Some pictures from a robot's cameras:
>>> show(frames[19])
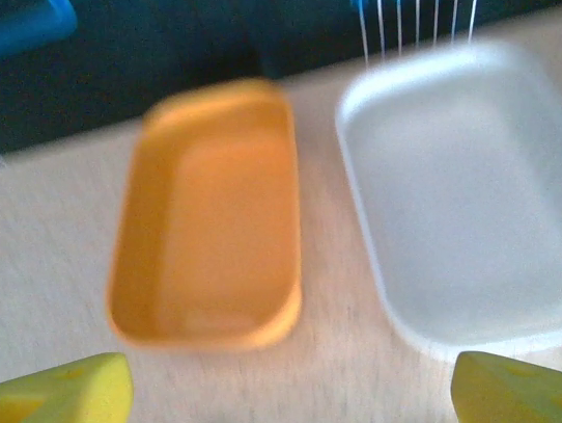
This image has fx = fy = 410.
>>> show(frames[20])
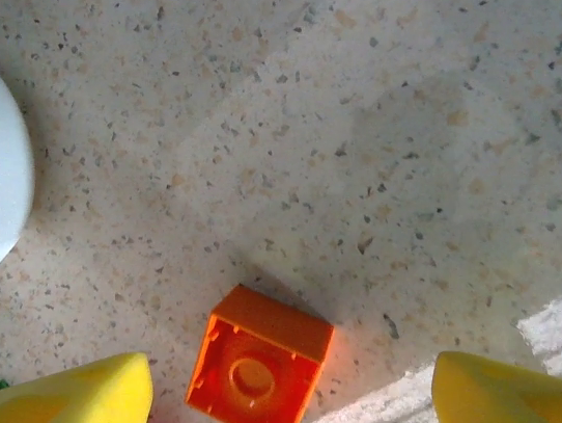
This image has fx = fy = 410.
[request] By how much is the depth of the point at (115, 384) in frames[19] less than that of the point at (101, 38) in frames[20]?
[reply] 3.1 centimetres
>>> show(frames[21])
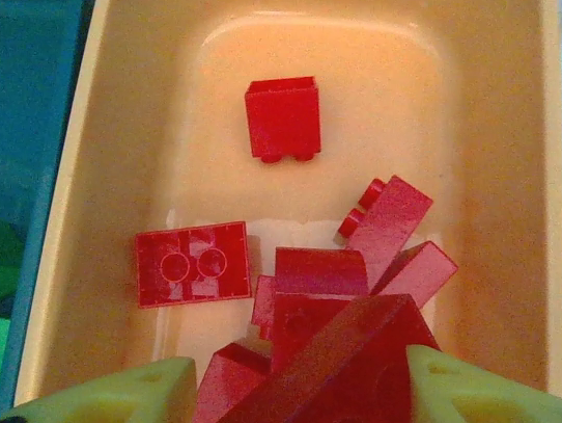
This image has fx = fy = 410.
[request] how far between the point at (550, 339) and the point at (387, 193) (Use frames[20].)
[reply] About 5.6 centimetres
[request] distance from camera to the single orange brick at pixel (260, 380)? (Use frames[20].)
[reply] About 11.0 centimetres
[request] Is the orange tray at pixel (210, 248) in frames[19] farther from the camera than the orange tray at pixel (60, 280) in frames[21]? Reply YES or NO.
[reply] YES
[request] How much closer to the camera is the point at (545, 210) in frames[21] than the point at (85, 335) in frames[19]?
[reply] 26.8 centimetres
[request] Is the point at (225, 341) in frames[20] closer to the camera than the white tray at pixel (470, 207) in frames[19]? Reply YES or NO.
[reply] YES
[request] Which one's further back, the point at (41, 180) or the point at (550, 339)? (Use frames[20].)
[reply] The point at (41, 180)
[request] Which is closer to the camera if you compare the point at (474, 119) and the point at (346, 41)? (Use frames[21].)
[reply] The point at (474, 119)
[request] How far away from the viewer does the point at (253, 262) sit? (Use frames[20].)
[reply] About 11.8 centimetres
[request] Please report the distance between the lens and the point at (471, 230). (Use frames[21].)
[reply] About 17.1 centimetres
